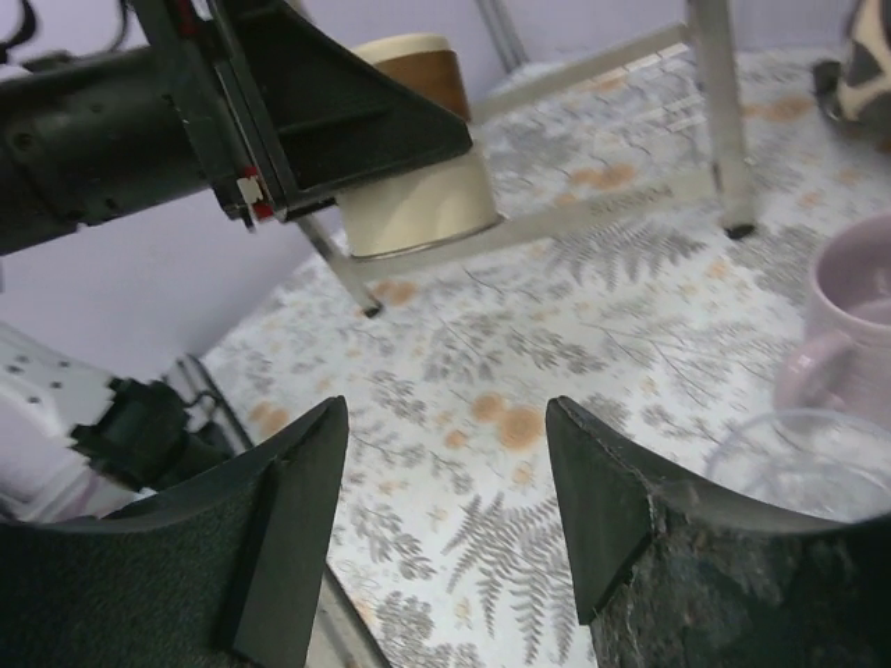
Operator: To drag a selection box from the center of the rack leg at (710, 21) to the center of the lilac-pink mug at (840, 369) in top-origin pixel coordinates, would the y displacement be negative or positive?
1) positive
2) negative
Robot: 1
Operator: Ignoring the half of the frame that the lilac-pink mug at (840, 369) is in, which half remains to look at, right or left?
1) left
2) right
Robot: 1
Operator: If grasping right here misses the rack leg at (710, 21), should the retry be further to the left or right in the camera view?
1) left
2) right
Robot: 2
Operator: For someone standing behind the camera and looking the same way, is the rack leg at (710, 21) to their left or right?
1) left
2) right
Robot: 2
